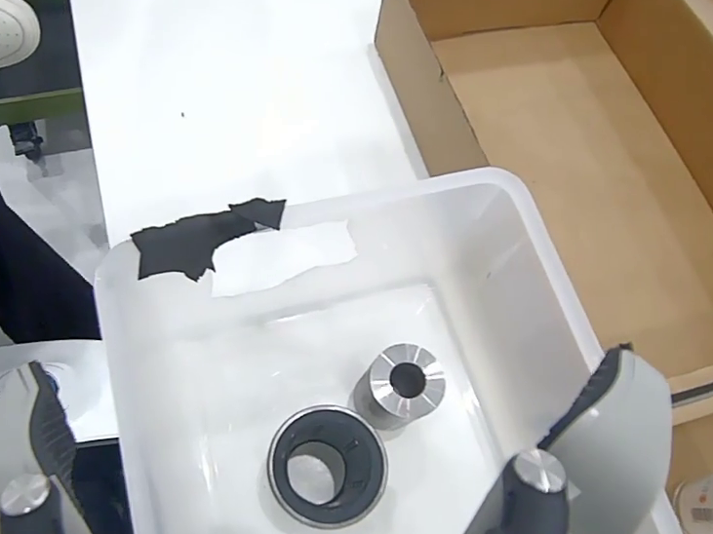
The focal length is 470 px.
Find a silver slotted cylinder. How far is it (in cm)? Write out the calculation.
Pixel: (399, 389)
Opposite edges: (372, 361), (425, 414)
Span in pixels = sqrt((425 - 372)^2 + (414 - 361)^2) = 75 px
Physical span ≈ 3.6 cm
Depth = focal length * physical span / span in pixels = 470 * 3.6 / 75 = 22.6 cm
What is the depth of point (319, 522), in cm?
18.9
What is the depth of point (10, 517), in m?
0.077
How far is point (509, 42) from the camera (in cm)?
37.3
